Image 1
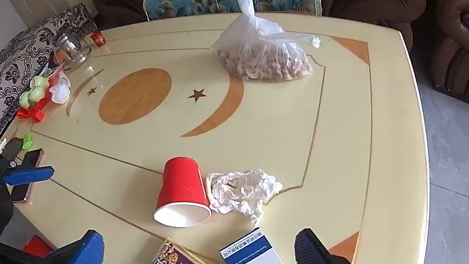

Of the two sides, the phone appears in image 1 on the left.
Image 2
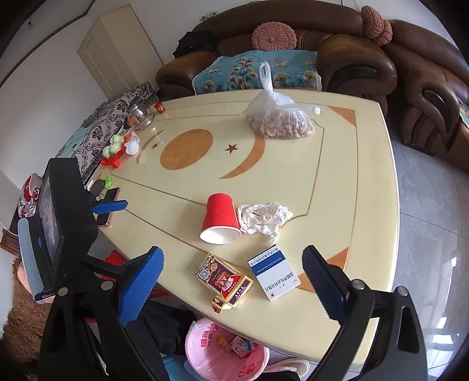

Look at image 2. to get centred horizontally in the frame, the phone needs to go right.
